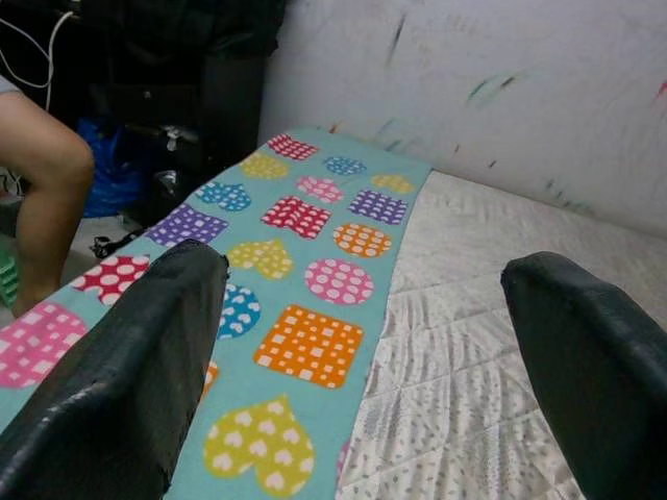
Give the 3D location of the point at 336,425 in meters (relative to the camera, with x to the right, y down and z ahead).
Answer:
(0.001, 0.228, 0.536)

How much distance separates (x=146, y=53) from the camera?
42.05 inches

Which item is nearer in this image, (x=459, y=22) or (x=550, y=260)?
(x=550, y=260)

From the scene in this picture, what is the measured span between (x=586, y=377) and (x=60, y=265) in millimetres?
1129

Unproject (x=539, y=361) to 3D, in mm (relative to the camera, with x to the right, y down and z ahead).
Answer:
(43, 25, 90)

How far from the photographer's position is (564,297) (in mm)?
78

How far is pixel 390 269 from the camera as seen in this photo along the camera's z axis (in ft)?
2.799

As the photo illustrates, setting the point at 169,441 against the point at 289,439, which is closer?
the point at 169,441

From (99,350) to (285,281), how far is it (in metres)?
0.702

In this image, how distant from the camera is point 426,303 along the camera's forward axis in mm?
787

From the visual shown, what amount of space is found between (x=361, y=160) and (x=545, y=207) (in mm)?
578

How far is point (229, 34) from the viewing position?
1.021 m

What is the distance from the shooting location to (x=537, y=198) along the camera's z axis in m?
1.356

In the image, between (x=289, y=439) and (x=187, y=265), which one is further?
(x=289, y=439)

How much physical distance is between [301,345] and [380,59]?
990mm

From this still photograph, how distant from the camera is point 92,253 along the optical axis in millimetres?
1289

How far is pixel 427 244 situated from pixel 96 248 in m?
0.992

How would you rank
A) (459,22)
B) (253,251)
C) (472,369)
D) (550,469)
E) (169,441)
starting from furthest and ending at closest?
(459,22) > (253,251) > (472,369) > (550,469) > (169,441)

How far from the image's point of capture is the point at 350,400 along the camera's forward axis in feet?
1.881

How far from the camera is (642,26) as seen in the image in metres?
1.095

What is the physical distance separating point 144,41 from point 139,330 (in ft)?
3.966

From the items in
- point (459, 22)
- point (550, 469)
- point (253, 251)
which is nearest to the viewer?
point (550, 469)

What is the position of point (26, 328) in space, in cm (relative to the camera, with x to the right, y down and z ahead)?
(-40.5, 11.0, 55.9)
